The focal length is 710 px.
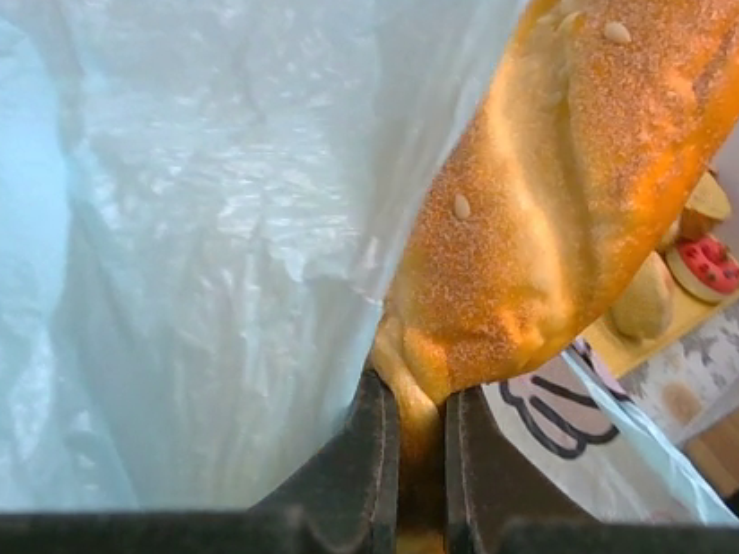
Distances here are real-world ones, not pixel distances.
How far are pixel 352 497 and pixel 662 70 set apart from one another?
0.08m

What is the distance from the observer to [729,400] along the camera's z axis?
1.636 feet

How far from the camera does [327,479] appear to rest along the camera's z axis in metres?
0.09

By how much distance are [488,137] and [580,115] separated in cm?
1.7

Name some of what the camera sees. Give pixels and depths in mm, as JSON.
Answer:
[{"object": "golden bread loaf", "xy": [612, 151], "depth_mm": 111}]

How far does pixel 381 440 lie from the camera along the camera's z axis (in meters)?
0.10

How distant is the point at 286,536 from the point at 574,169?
93 millimetres

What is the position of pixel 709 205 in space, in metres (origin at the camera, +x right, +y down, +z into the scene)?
(0.287, -0.061, 0.573)

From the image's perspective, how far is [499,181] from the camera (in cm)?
12.0

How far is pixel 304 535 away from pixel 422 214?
0.311 ft

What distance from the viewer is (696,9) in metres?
0.11

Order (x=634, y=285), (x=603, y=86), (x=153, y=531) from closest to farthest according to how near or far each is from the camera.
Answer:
1. (x=153, y=531)
2. (x=603, y=86)
3. (x=634, y=285)

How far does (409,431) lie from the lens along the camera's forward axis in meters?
0.12

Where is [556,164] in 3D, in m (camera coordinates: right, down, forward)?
(0.032, -0.019, 0.118)

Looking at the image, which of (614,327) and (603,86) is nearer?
(603,86)

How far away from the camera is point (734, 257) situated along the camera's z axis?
63.1cm

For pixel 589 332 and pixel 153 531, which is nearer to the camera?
pixel 153 531

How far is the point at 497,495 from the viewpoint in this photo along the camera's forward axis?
0.08m
